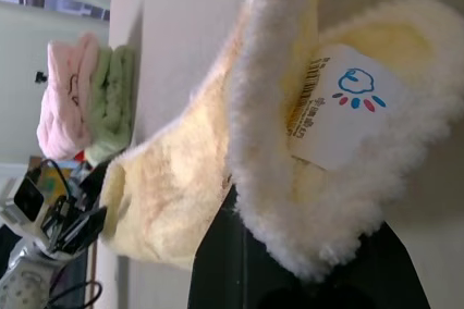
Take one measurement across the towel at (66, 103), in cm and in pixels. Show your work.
Real span ≈ 14.8 cm
Edges: (61, 159), (72, 45)
Apparent span = √((72 − 61)² + (159 − 45)²) = 115 px
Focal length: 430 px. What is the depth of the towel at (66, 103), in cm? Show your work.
Depth = focal length × real span ÷ apparent span = 430 × 14.8 ÷ 115 = 55.3 cm
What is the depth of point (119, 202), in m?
0.423
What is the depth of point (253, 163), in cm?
6.8
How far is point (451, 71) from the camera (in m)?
0.089
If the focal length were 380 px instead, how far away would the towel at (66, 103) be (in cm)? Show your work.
Depth = focal length × real span ÷ apparent span = 380 × 14.8 ÷ 115 = 48.9 cm
